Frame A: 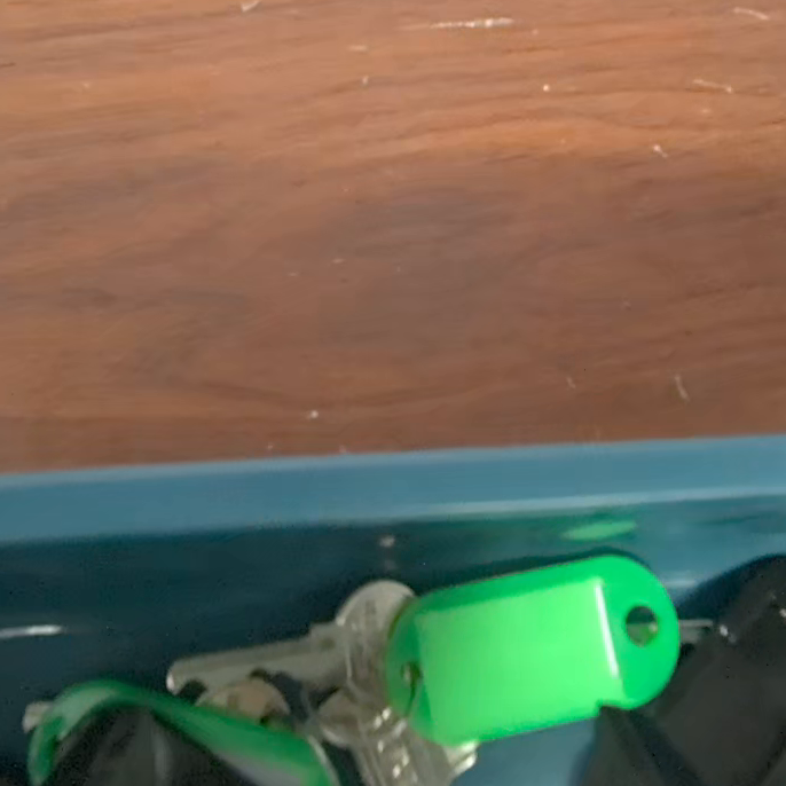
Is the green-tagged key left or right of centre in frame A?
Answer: right
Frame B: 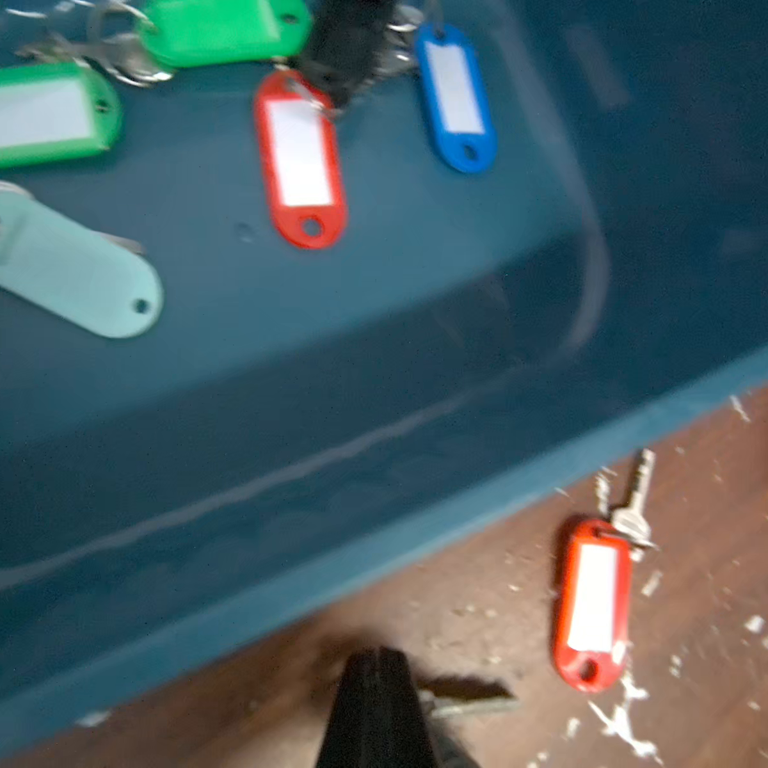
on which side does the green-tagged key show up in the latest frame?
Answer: left
